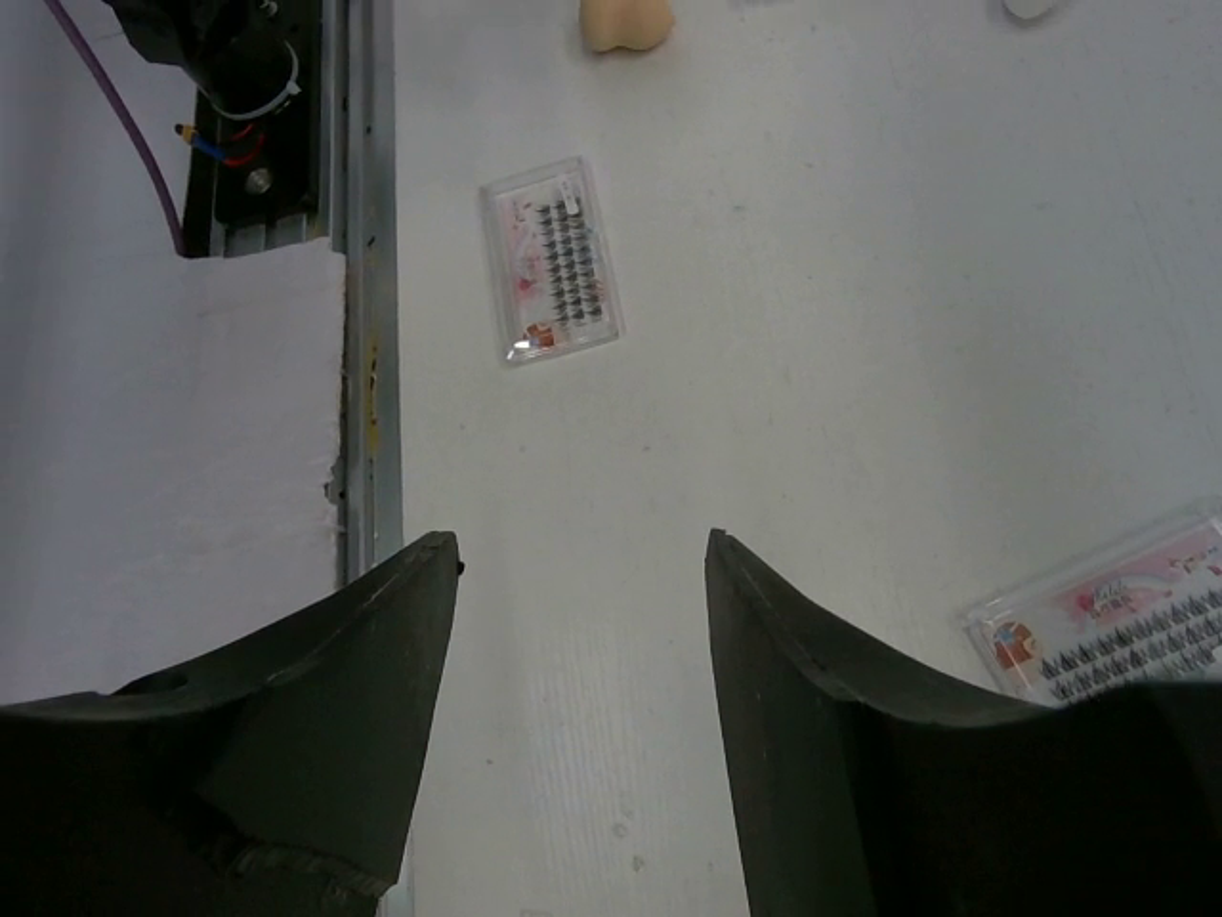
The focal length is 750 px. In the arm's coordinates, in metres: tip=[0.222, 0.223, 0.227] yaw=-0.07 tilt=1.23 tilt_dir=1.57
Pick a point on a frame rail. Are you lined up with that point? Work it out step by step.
Frame rail: at (365, 287)
Spot straight below the gripper: (683, 655)
Offset right in the picture ≈ -0.189 m
Offset up in the picture ≈ 0.219 m
Picture right, in the arm's axes = (cos(yaw), sin(yaw)) = (cos(-0.07), sin(-0.07)) = (0.998, -0.070)
Picture up, in the arm's axes = (-sin(yaw), cos(yaw)) = (0.070, 0.998)
Move = offset right * picture right + offset up * picture up = -0.189 * (0.998, -0.070) + 0.219 * (0.070, 0.998) = (-0.173, 0.232) m
Target = tip + move = (0.222, 0.223) + (-0.173, 0.232) = (0.049, 0.455) m
Distance to move = sqrt((-0.173)^2 + 0.232^2) = 0.289 m
Lined up (within 0.02 m)? 0.289 >= 0.02, so no
